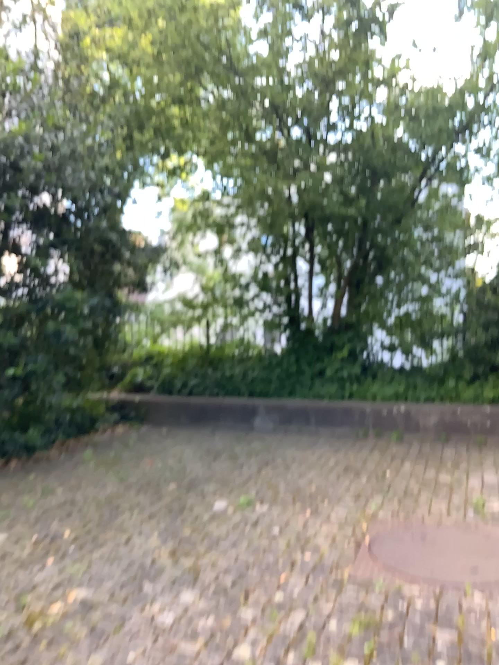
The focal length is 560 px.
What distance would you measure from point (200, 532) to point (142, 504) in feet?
2.04

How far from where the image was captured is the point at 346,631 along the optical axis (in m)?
2.22

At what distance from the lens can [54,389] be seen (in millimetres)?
4551

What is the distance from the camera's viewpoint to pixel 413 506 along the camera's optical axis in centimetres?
369

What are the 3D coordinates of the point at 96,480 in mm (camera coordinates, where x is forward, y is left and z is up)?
(4191, 1143, -1166)

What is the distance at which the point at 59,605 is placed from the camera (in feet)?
8.03

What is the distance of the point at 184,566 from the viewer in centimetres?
283

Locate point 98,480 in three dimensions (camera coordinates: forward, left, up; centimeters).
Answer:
(419, 112, -117)

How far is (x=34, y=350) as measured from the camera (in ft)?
14.9

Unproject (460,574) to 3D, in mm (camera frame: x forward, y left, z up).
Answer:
(2721, -1031, -1213)

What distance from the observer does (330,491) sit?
3.99m

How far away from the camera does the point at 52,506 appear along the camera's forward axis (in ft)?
12.0

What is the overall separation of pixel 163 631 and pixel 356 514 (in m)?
1.68

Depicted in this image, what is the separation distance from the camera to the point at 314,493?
394cm

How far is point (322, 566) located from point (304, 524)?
1.84 feet
